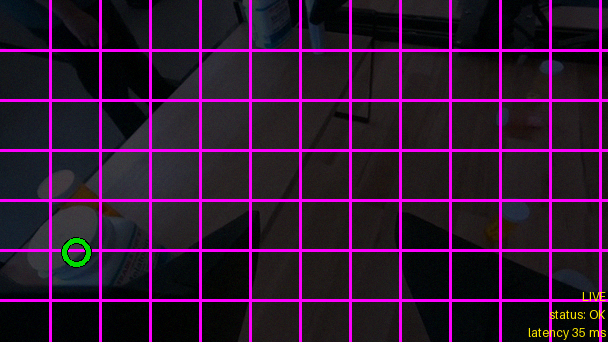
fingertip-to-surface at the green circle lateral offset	0.132 m left
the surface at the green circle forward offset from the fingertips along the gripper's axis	0.040 m
